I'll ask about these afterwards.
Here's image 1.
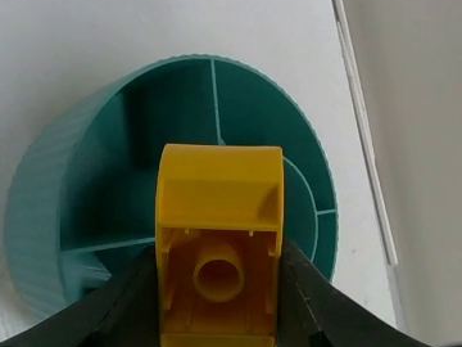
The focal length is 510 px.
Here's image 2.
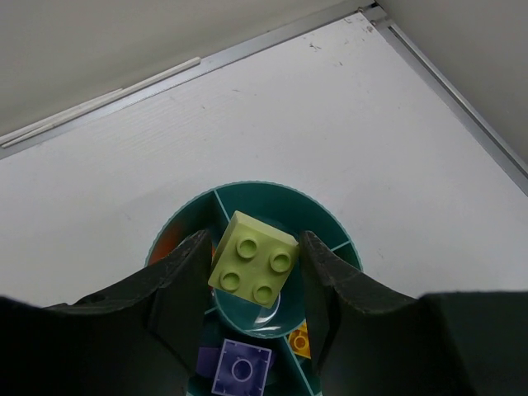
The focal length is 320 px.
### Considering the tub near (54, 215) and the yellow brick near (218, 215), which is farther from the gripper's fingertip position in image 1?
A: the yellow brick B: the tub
B: the tub

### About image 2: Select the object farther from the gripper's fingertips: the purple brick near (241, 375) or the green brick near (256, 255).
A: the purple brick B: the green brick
A: the purple brick

